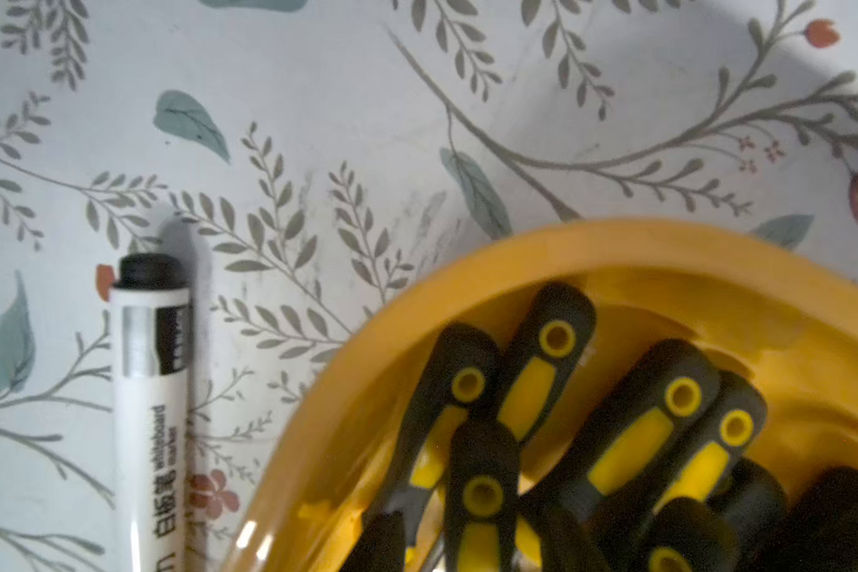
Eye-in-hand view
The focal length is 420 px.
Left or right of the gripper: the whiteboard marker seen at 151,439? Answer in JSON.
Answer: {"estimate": "left"}
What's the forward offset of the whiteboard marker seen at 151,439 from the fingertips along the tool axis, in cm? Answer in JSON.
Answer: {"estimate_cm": 1.8}
